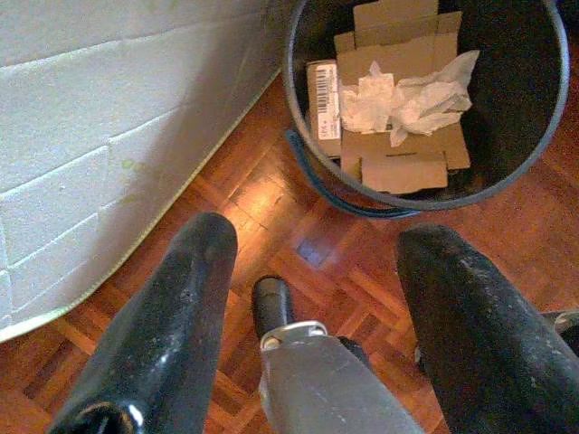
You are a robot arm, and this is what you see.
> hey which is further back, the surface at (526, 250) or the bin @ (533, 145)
the surface at (526, 250)
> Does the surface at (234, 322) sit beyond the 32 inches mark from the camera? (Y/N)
N
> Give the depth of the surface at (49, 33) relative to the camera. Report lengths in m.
0.230 meters
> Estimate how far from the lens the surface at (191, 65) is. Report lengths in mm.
392 millimeters
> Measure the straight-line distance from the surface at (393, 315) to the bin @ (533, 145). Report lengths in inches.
14.4 inches
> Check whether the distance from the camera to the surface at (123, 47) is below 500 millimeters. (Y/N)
Y
